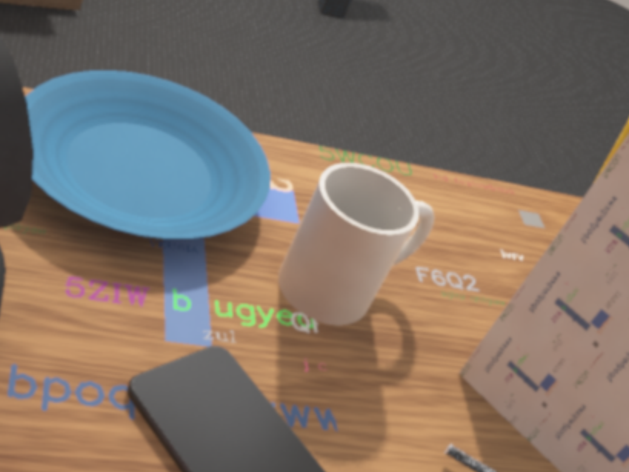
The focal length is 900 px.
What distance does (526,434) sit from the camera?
59.6 centimetres

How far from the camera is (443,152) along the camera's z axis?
7.136 ft

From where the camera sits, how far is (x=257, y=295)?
610 mm

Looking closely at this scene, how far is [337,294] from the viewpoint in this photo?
1.953 ft

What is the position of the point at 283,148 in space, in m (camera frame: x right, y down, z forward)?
(-0.026, -0.073, 0.752)

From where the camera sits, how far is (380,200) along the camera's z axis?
62.1 cm

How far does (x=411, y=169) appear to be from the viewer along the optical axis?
0.794 meters

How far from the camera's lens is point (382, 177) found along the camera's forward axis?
612mm

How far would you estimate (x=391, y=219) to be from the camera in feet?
2.032

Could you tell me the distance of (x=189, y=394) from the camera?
51.8cm
